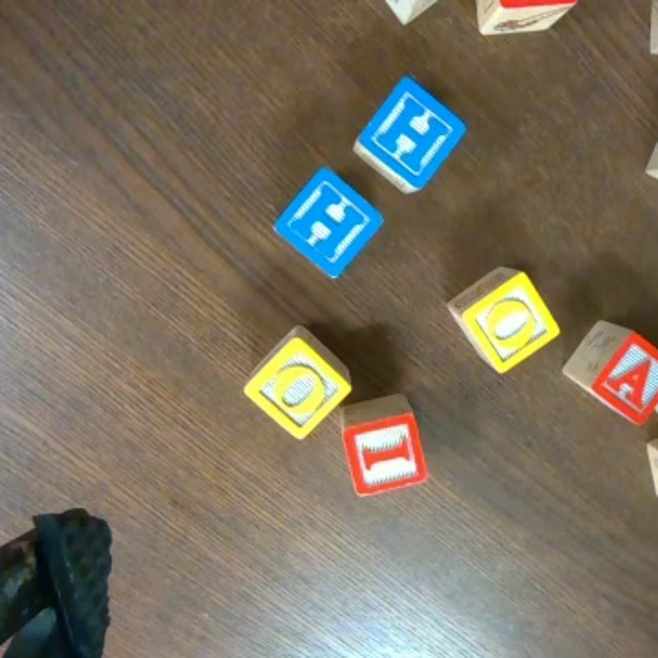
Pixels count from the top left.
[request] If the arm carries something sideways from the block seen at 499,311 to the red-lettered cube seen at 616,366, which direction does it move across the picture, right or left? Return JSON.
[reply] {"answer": "right"}
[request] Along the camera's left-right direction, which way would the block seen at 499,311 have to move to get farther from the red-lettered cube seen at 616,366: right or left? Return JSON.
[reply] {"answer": "left"}
